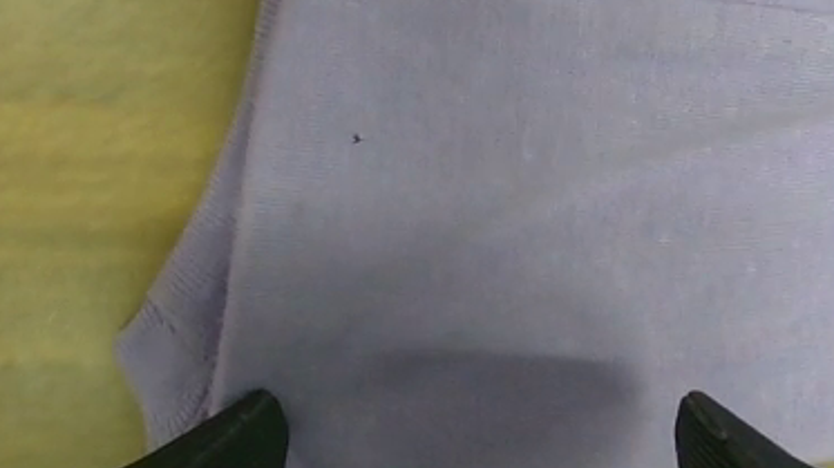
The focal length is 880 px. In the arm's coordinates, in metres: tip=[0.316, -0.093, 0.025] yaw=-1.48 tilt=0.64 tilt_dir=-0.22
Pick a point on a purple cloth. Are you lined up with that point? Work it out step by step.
Purple cloth: at (781, 83)
Going straight down, the gripper lands at: (463, 389)
Gap right in the image ~ 0.057 m
Gap up in the image ~ 0.053 m
Image right, in the arm's axes = (cos(yaw), sin(yaw)) = (cos(-1.48), sin(-1.48)) = (0.091, -0.996)
Image up, in the arm's axes = (-sin(yaw), cos(yaw)) = (0.996, 0.091)
Move = gap right * image right + gap up * image up = 0.057 * (0.091, -0.996) + 0.053 * (0.996, 0.091) = (0.058, -0.052) m
New position = tip + move = (0.316, -0.093) + (0.058, -0.052) = (0.374, -0.145) m
Distance to move = sqrt(0.058**2 + (-0.052)**2) = 0.078 m
Lined up (within 0.02 m)? 0.078 >= 0.02, so no
